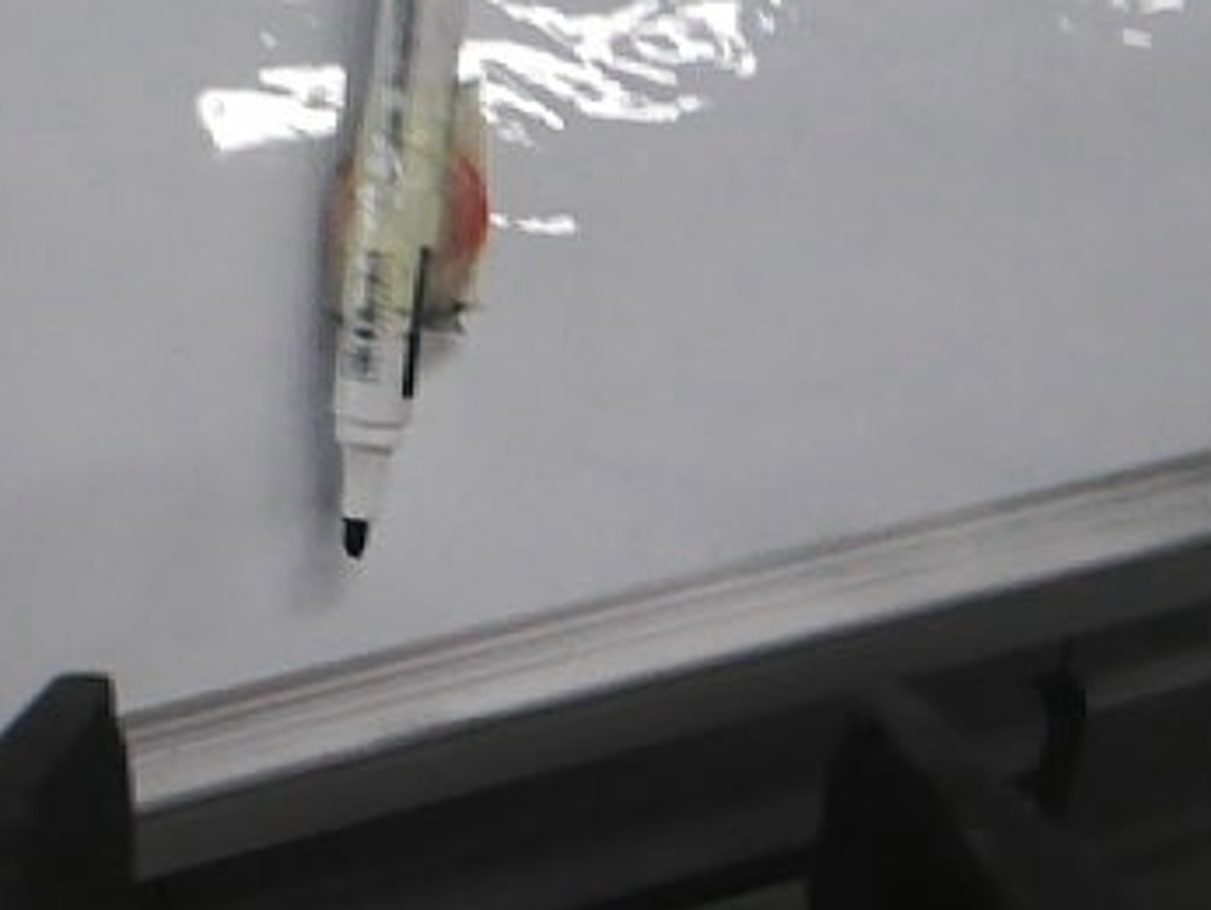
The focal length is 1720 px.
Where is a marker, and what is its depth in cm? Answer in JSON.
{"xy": [397, 173], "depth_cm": 30.0}
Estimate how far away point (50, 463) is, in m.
0.31
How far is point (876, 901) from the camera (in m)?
0.10
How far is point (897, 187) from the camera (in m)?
0.35
